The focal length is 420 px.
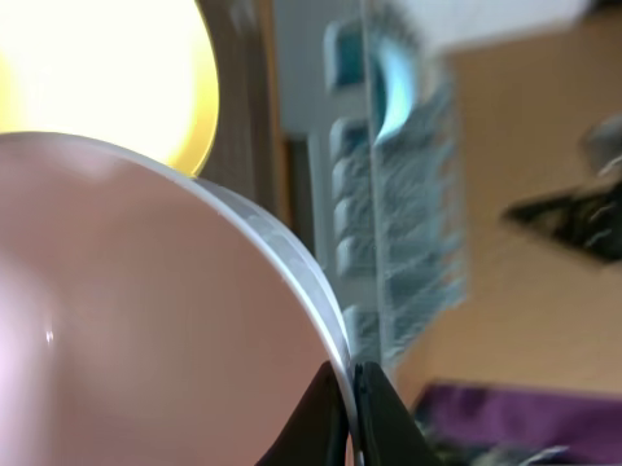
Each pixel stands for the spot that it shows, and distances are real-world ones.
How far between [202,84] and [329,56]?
15.3 cm

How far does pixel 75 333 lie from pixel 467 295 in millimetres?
981

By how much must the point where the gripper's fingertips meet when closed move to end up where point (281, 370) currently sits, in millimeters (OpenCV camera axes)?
(-15, 4, 21)

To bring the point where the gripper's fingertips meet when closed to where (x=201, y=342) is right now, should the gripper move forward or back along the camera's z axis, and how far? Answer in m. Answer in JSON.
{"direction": "forward", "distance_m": 0.029}

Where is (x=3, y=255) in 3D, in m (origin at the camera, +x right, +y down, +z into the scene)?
(-0.079, 0.006, 0.115)

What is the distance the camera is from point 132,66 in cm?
27.8

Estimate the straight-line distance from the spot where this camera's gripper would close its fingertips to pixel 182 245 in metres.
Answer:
0.06

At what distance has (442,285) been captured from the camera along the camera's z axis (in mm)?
744

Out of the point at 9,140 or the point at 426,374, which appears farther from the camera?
the point at 426,374

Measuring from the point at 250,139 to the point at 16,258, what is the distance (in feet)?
0.94

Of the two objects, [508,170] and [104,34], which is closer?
[104,34]

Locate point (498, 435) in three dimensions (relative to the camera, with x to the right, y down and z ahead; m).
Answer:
(0.431, 0.467, 0.929)

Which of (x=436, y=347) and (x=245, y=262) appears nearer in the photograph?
(x=245, y=262)

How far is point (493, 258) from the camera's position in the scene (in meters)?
0.96

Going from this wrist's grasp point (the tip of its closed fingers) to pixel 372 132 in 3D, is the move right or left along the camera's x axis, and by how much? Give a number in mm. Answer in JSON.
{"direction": "right", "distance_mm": 53}

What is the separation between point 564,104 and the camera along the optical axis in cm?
87.5

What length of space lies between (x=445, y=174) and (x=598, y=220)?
1.777ft

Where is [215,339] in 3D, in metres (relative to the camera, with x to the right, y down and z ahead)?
(-0.027, 0.031, 0.123)

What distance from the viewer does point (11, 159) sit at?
0.10 meters

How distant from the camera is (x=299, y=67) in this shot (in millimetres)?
427

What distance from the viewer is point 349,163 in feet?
1.39

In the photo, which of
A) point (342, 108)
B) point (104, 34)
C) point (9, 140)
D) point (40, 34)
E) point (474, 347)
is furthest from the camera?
point (474, 347)

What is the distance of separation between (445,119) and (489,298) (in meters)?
0.43

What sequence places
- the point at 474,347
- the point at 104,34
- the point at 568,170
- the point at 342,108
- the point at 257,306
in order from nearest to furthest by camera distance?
the point at 257,306
the point at 104,34
the point at 342,108
the point at 568,170
the point at 474,347

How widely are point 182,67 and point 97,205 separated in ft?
0.75

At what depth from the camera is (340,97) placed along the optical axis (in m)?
0.42

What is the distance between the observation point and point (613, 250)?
31.2cm
